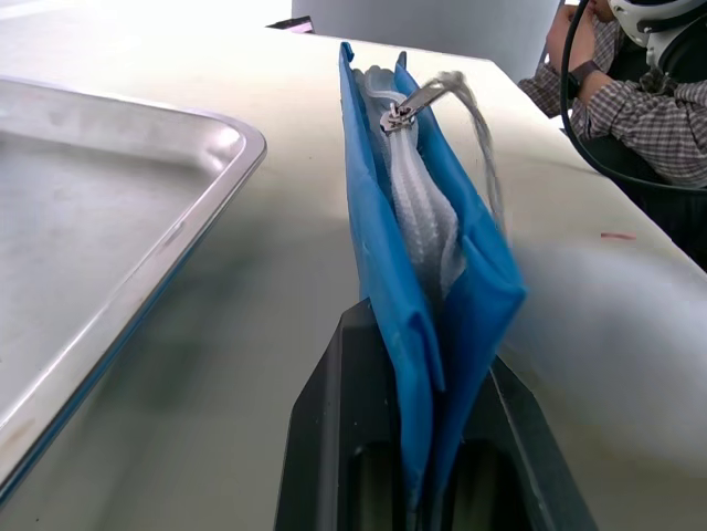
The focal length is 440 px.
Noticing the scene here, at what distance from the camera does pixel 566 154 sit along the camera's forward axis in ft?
1.150

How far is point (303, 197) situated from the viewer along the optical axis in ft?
0.782

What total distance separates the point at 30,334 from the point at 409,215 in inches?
5.62

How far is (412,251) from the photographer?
0.254ft

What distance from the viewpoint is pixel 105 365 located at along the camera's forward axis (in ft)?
0.358

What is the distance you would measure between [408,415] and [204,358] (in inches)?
3.92

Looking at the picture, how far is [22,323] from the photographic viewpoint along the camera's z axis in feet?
0.498

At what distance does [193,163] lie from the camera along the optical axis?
9.92 inches

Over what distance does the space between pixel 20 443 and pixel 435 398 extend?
0.282ft

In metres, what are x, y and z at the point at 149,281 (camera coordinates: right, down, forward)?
(-0.063, 0.006, 0.133)

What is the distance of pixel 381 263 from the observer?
7.1 centimetres

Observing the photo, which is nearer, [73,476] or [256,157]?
[73,476]

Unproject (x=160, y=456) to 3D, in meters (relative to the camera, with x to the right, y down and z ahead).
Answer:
(-0.052, 0.052, 0.115)

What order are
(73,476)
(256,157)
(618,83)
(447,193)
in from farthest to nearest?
(618,83)
(256,157)
(73,476)
(447,193)

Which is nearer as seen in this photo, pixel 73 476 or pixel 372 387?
pixel 372 387

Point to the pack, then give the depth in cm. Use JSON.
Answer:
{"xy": [387, 254], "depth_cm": 7.1}

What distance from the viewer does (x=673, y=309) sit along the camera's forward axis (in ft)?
0.649

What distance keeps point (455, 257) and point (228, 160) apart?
199 millimetres
